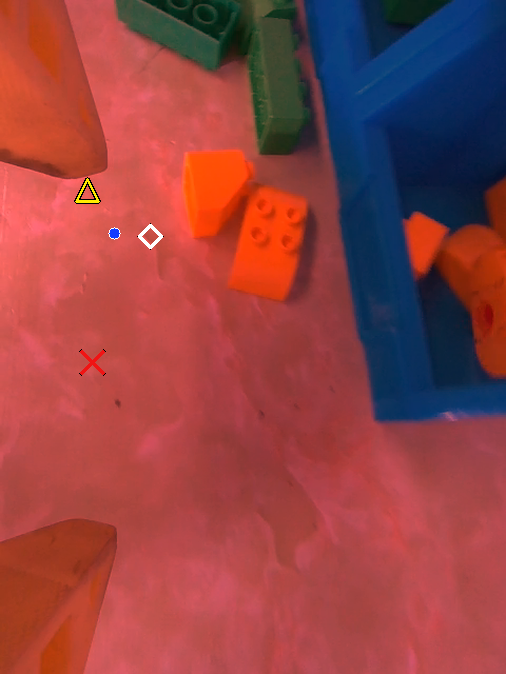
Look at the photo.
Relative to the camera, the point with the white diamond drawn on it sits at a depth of 0.220 m.
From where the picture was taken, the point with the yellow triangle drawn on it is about 0.218 m away.
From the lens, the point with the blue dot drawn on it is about 0.216 m away.
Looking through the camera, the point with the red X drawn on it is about 0.202 m away.
